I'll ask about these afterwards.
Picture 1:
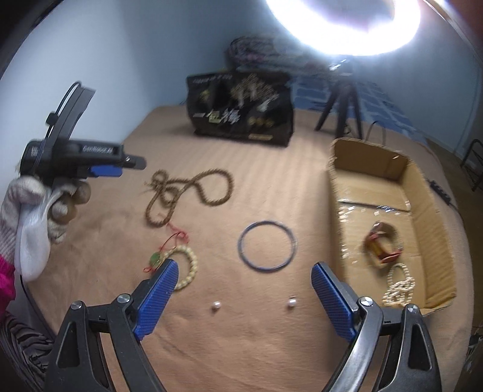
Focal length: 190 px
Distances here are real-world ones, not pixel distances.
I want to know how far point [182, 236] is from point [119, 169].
16.3 centimeters
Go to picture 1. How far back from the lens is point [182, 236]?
25.2 centimeters
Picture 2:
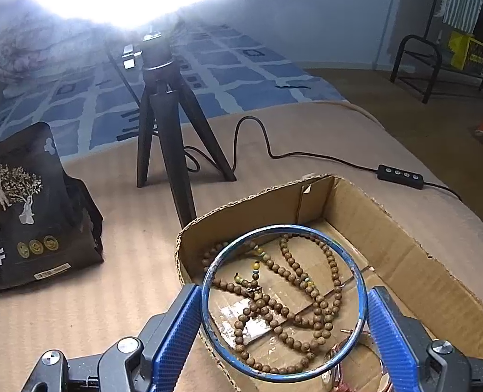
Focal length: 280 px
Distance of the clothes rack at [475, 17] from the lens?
117.0 centimeters
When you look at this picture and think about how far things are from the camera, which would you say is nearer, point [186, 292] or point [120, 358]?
point [120, 358]
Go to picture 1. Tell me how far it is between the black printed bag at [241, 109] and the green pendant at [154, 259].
32.0 centimeters
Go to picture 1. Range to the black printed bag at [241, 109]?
34.0 centimeters
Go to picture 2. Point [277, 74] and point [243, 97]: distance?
18.6 centimeters
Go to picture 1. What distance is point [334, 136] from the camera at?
37.7 centimeters
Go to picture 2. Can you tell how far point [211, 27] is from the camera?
119.2 centimeters
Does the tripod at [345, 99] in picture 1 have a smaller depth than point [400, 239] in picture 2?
no
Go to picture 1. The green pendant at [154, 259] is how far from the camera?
23.2 centimeters
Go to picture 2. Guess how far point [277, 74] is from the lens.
68.7 centimeters
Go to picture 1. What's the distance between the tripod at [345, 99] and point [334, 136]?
12.8 centimeters
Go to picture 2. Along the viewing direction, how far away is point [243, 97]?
56.5 centimeters
